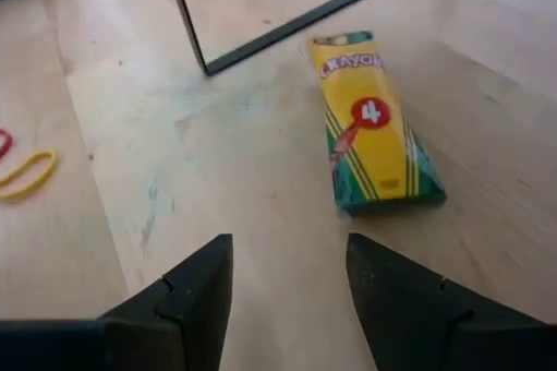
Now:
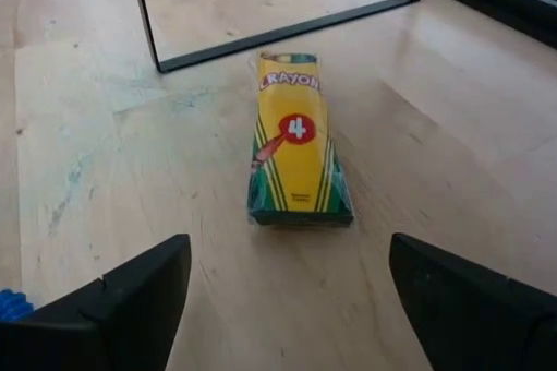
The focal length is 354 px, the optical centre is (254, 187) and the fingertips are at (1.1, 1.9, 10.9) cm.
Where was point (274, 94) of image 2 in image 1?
[338, 81]
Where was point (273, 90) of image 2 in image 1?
[336, 76]
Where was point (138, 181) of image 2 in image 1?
[215, 189]
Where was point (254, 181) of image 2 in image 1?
[337, 174]
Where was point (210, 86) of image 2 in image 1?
[262, 81]
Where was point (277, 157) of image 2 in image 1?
[356, 146]
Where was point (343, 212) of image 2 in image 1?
[436, 192]
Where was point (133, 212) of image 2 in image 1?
[217, 221]
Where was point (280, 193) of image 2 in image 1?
[367, 183]
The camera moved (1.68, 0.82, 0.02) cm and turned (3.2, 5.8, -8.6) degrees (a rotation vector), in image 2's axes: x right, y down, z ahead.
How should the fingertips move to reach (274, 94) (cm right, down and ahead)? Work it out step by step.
In image 1: (338, 81)
Lens distortion: small
Without the rotation = (338, 81) rotated by (-3.2, -5.8, 8.6) degrees = (313, 115)
Disparity in x = 313 − 274 = 39 px
Pixels from centre = 313 − 254 = 59 px
Depth = (focal length × move right − pixels from centre × move ahead) / disparity = (354 × 1.68 − 59 × 0.02) / 39 = (594.72 − 1.18) / 39 = 593.54 / 39 = 15.2 cm
Right of the camera = (x − centre x) × depth / focal length = (274 − 254) × 15.2 / 354 = 0.9 cm
Down from the camera = (y − centre y) × depth / focal length = (94 − 187) × 15.2 / 354 = -4.0 cm
From the fingertips = (right, down, depth) − fingertips = (0.9, -4.0, 15.2) − (1.1, 1.9, 10.9) = (-0.2, -5.9, 4.3) cm
Would the fingertips close on that exact spot? no
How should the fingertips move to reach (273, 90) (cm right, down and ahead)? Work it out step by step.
In image 1: (336, 76)
Lens distortion: small
Without the rotation = (336, 76) rotated by (-3.2, -5.8, 8.6) degrees = (312, 110)
Disparity in x = 312 − 273 = 39 px
Pixels from centre = 312 − 254 = 58 px
Depth = (focal length × move right − pixels from centre × move ahead) / disparity = (354 × 1.68 − 58 × 0.02) / 39 = (594.72 − 1.16) / 39 = 593.56 / 39 = 15.2 cm
Right of the camera = (x − centre x) × depth / focal length = (273 − 254) × 15.2 / 354 = 0.8 cm
Down from the camera = (y − centre y) × depth / focal length = (90 − 187) × 15.2 / 354 = -4.2 cm
From the fingertips = (right, down, depth) − fingertips = (0.8, -4.2, 15.2) − (1.1, 1.9, 10.9) = (-0.3, -6.1, 4.3) cm
Would the fingertips close on that exact spot? no
